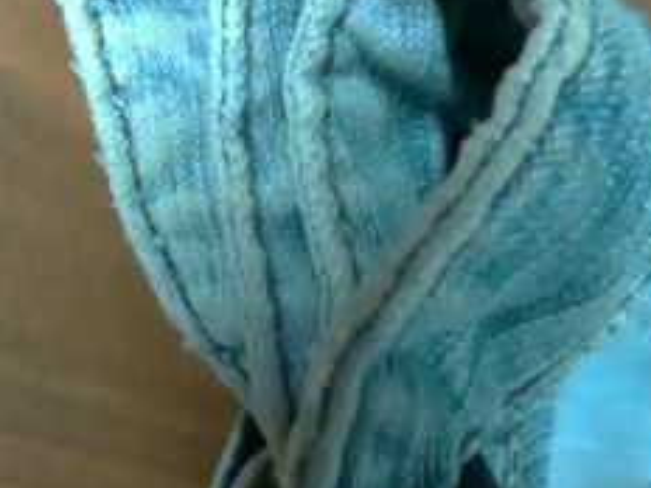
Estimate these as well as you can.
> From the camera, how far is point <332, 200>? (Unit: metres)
0.090
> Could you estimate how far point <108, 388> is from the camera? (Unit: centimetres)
27.7
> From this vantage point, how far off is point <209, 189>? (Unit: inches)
3.7
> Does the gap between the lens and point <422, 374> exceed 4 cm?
yes
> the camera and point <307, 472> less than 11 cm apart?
yes
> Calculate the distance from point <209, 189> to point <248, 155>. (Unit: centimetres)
0.6
